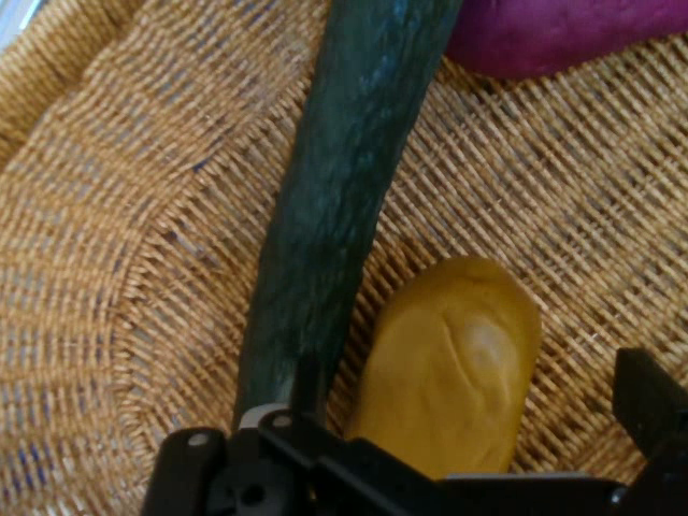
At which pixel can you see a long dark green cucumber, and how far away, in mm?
[344, 183], 201 mm

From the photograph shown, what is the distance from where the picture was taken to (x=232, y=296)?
10.12 inches

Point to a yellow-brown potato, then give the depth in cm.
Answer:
[457,367], 18.5 cm

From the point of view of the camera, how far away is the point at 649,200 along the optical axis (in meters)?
0.234

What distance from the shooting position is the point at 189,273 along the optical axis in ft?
0.854

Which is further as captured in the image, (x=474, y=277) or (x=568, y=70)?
(x=568, y=70)

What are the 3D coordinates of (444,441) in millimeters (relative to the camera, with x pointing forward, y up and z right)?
(182, -51, 28)

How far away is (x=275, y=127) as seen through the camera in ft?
0.844

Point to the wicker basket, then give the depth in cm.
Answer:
(97, 270), 25.8 cm

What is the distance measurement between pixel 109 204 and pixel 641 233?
19.8 centimetres

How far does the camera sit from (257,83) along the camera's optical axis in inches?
9.87

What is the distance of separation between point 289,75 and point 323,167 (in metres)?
0.068

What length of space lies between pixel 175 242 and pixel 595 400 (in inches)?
6.64

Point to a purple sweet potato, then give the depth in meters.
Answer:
(559, 32), 0.206 meters

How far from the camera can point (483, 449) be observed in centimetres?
18.1

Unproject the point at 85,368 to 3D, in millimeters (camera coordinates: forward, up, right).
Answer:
(257, -44, -102)

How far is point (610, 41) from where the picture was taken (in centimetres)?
21.0

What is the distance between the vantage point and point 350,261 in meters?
0.208

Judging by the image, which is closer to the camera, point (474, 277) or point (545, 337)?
point (474, 277)

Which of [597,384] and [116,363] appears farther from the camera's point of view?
[116,363]

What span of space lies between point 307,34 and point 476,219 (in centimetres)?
9.4
